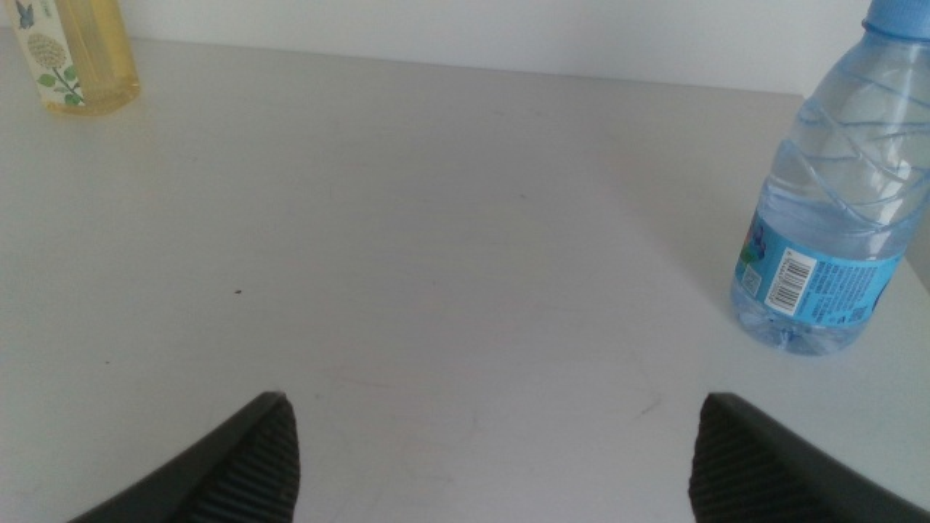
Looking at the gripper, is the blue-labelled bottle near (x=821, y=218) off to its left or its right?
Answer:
Right, no doubt.
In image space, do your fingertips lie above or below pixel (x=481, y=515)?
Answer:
In the image, the fingertips are above pixel (x=481, y=515).
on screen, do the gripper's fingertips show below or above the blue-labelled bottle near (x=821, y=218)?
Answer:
The gripper's fingertips appear below the blue-labelled bottle near (x=821, y=218) in the 2D image.
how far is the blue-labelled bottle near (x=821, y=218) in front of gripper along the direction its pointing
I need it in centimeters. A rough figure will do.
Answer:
17 cm ahead.
